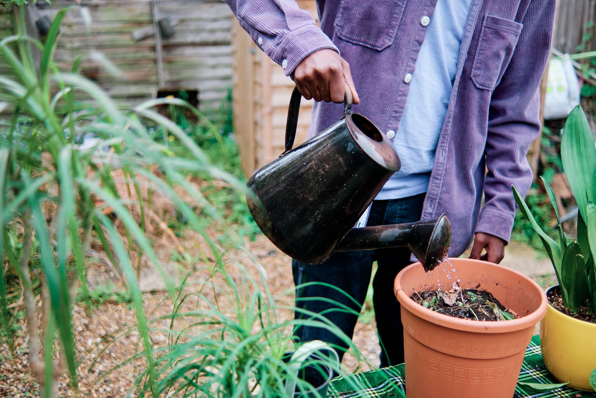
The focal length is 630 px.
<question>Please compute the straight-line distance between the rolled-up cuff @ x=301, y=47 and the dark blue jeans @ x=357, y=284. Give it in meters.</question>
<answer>~0.57 metres</answer>
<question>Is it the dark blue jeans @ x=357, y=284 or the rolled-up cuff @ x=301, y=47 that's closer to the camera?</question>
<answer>Should be the rolled-up cuff.</answer>
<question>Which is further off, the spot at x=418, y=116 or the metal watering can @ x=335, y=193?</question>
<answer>I think the spot at x=418, y=116.</answer>
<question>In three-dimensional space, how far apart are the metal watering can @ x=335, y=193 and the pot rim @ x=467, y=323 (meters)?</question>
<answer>That's roughly 0.29 metres.</answer>
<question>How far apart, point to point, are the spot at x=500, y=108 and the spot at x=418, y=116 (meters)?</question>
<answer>I get 0.20 metres.</answer>
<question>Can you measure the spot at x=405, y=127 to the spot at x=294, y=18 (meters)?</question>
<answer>Approximately 0.37 metres.</answer>
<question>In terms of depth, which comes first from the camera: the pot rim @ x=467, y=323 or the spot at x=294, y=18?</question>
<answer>Pretty sure it's the pot rim @ x=467, y=323.</answer>
